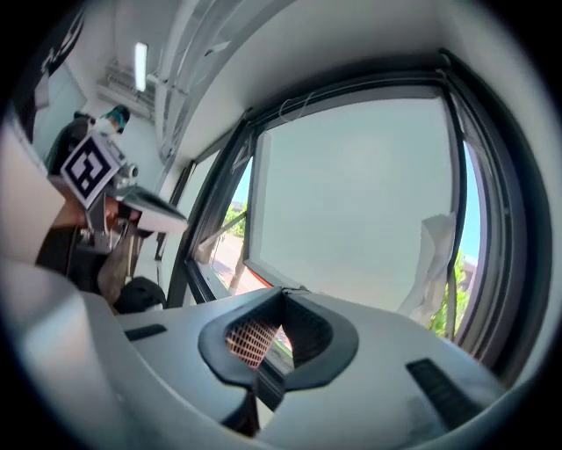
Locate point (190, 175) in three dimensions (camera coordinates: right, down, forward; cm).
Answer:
(-136.0, -69.3, 168.3)

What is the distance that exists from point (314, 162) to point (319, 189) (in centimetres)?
10.8

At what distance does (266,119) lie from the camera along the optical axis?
1.697ft

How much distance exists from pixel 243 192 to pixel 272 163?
21.4cm

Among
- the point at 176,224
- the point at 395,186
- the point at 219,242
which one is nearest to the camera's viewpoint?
the point at 176,224

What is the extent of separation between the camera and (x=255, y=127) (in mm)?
583

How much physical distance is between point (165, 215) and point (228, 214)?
0.518 meters

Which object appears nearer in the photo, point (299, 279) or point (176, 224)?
point (176, 224)

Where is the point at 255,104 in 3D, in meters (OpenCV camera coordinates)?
(-0.138, -0.634, 0.568)

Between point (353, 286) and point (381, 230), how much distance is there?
7.50 inches

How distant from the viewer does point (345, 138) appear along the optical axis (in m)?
0.378

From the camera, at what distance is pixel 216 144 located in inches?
40.94

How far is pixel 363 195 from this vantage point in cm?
35.3

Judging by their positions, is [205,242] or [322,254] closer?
[322,254]

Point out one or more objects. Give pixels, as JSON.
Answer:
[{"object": "pull cord", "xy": [294, 107]}]

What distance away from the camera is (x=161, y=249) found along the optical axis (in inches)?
64.62

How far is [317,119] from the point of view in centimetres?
44.3

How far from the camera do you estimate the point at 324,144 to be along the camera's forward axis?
0.432 m
